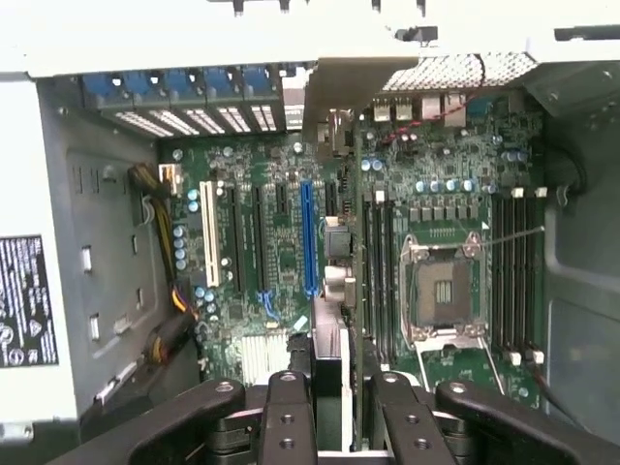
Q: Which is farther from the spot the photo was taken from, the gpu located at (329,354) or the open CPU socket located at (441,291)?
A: the open CPU socket
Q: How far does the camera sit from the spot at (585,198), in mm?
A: 286 mm
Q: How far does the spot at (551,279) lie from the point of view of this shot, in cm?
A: 32.9 cm
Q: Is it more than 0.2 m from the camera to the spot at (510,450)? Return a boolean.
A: false
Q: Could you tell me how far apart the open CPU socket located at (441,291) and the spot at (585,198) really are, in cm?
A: 13.1 cm
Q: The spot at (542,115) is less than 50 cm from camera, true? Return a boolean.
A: true
